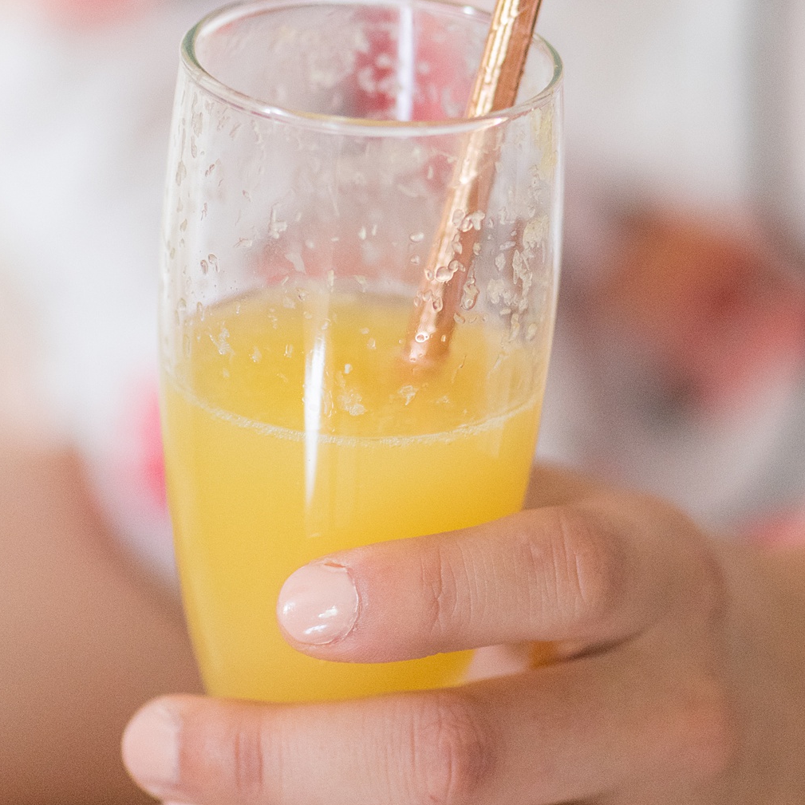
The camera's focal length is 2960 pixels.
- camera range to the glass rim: 0.417 m.
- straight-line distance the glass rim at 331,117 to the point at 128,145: 0.244 m.
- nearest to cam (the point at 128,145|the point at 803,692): The point at 803,692.
